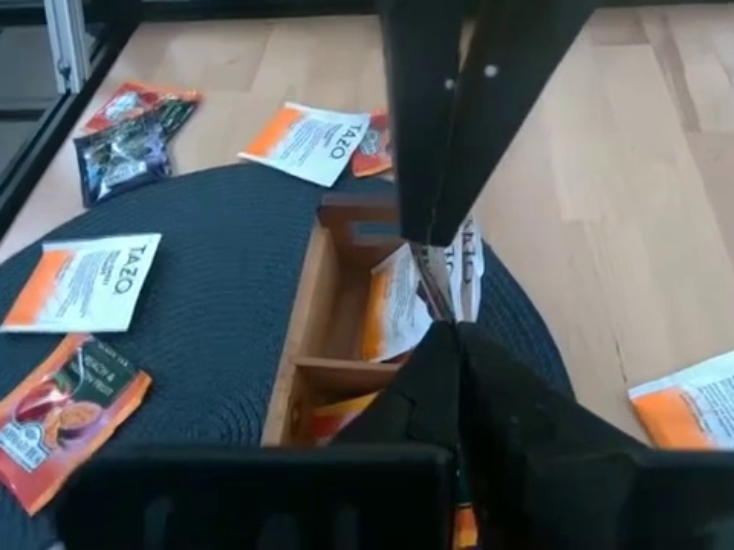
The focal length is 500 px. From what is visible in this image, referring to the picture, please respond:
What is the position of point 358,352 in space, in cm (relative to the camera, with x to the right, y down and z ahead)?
(-0.4, 3.9, 25.4)

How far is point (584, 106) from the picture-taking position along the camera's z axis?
0.358m

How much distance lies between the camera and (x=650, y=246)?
284 mm

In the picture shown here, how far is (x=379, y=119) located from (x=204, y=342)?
0.199 m

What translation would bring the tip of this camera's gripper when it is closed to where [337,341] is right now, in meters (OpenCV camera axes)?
(-0.035, 0.016, 0.150)

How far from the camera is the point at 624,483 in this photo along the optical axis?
0.038 m

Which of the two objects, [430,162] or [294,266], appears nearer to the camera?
[430,162]

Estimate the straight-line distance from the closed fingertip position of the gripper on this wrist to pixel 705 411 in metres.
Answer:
0.191

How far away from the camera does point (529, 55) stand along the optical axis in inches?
2.90

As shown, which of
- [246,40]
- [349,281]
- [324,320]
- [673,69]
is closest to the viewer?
[324,320]

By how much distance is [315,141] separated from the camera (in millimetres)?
361

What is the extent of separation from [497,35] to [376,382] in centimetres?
16.9

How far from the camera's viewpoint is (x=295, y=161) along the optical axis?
354 mm

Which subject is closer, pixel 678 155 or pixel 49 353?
pixel 49 353

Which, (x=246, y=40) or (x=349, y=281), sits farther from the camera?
(x=246, y=40)

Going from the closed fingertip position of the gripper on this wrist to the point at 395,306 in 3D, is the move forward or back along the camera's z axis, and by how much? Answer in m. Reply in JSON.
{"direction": "forward", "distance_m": 0.128}

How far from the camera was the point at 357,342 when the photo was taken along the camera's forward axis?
0.258m

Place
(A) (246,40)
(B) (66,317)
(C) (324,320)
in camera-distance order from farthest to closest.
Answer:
(A) (246,40) → (B) (66,317) → (C) (324,320)

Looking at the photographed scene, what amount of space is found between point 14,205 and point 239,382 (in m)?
0.241

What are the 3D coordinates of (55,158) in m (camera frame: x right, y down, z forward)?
(-0.239, -0.090, 0.402)

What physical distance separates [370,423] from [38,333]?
30.7 cm

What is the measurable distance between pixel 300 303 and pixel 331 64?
0.271 metres

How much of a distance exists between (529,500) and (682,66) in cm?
43.2

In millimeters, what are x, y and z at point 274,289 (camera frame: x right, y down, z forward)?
(-54, 8, 300)

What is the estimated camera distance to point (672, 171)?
0.312 meters

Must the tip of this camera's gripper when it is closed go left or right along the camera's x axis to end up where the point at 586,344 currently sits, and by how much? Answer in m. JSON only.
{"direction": "right", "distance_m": 0.097}

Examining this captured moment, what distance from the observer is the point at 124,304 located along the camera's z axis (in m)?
0.299
